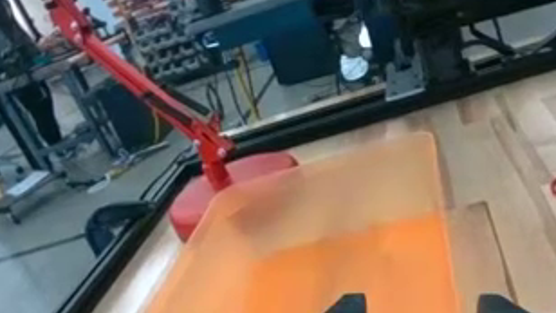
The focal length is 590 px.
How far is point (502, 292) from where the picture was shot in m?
0.271

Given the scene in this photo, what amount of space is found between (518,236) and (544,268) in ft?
0.107

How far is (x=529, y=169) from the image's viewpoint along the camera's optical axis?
354 mm

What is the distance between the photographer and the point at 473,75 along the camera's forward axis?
509 millimetres

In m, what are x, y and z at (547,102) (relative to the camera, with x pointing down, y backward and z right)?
(-0.042, -0.423, 0.204)

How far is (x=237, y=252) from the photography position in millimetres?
394

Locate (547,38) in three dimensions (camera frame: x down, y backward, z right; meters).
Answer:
(-0.110, -0.523, 0.250)

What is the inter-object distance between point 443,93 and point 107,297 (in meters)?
0.328

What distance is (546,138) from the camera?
1.245 feet

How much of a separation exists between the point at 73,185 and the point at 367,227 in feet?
10.211

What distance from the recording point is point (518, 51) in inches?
20.39

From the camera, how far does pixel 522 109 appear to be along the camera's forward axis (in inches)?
16.91

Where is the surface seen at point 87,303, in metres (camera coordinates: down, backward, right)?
(0.102, -0.420, -0.130)

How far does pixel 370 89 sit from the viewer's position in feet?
1.895

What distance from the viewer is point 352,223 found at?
38.5 cm
